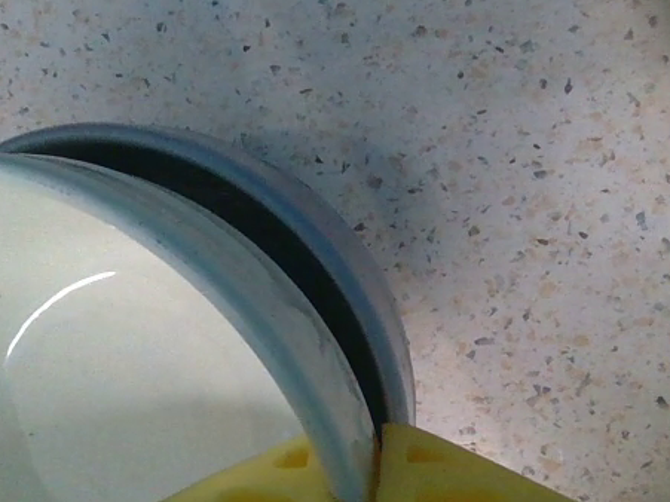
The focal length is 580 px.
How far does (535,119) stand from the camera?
0.143 metres

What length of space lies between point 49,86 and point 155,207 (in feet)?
0.419

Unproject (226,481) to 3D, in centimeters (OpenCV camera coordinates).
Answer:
(-1.3, 2.9, 7.2)

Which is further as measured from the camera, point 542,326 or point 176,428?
point 542,326

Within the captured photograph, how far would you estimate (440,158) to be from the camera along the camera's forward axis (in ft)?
0.497

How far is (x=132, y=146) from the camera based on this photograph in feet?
0.364

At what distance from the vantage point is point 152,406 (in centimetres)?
13.1

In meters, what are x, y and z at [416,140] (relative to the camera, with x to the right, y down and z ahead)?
(0.022, -0.029, 0.152)

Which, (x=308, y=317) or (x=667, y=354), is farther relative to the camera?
(x=667, y=354)

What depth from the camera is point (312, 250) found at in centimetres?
10.4

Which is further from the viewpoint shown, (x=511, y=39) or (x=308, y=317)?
(x=511, y=39)

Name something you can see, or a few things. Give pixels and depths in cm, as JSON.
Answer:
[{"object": "counter", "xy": [323, 15], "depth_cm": 15.2}, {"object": "small cream bowl", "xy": [70, 401], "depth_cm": 13.3}, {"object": "grey bowl", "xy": [323, 245], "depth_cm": 10.5}]

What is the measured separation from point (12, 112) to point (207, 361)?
11.5 centimetres

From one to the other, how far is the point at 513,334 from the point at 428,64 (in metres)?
0.075

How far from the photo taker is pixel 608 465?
6.11 inches

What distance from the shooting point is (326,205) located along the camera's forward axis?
0.482ft

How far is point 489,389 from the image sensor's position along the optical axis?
0.160 meters
